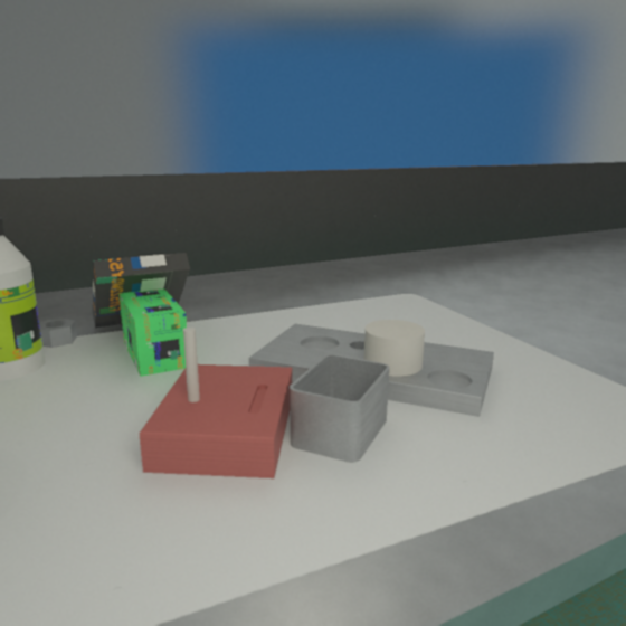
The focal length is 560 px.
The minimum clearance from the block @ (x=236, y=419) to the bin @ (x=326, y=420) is 0.5 cm.
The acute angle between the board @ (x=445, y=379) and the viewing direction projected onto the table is 68 degrees.
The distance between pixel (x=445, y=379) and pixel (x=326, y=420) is 13.1 cm.
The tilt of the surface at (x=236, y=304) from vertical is 90 degrees.
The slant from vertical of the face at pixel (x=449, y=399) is 0 degrees.
